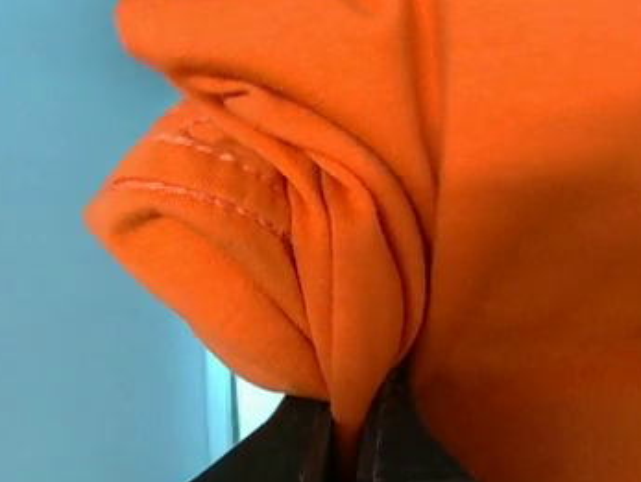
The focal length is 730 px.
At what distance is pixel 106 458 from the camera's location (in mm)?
225

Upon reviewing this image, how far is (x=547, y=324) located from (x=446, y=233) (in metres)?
0.031

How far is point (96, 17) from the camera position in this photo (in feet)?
0.771

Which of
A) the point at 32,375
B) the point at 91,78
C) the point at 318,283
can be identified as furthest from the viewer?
the point at 91,78

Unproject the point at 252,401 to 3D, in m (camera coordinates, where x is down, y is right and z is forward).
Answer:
(0.050, -0.021, 0.225)

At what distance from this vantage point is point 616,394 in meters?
0.145

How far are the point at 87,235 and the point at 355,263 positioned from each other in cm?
12.7

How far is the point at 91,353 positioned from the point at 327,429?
0.458 ft

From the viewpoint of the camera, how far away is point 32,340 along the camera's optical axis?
0.684ft

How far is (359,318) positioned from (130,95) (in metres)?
0.151

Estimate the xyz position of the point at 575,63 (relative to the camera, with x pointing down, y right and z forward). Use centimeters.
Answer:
(-3.4, 4.9, 13.7)

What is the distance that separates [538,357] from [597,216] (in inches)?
1.23

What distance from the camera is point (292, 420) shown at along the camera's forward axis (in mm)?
108

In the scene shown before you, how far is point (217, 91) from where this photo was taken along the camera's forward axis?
0.139m

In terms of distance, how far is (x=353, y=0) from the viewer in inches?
5.39

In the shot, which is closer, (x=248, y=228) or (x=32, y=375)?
(x=248, y=228)

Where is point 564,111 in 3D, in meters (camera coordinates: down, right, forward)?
(-0.025, 0.047, 0.137)

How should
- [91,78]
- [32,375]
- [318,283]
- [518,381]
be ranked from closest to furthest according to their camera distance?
[318,283] < [518,381] < [32,375] < [91,78]

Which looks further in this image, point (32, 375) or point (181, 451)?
point (181, 451)

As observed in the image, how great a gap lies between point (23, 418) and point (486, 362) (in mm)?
132

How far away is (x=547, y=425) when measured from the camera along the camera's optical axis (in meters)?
0.144

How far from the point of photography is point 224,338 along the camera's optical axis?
0.407 ft

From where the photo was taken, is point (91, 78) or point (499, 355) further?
point (91, 78)
